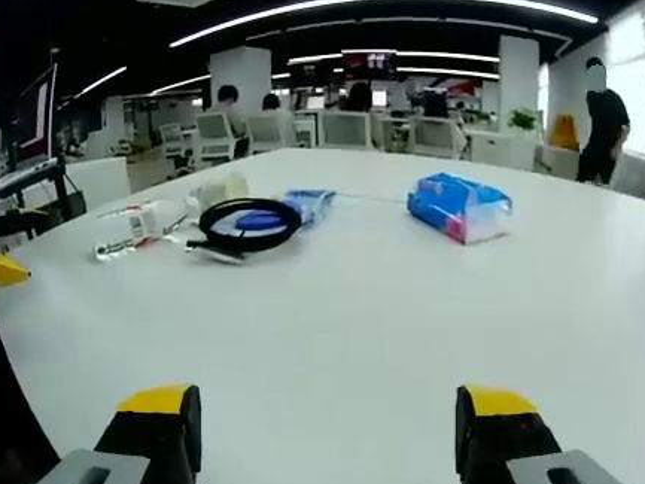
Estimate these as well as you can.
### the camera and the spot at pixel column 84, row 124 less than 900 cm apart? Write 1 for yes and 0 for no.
1

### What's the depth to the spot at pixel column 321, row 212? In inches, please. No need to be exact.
Roughly 19 in from the viewpoint.

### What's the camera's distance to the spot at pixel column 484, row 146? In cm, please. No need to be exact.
I'd say 291 cm.

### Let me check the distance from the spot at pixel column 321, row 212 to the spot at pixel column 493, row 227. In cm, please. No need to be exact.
25 cm

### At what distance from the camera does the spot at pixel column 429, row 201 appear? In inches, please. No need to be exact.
I'd estimate 18 in.

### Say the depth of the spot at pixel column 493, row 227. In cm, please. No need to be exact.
The spot at pixel column 493, row 227 sits about 40 cm away.

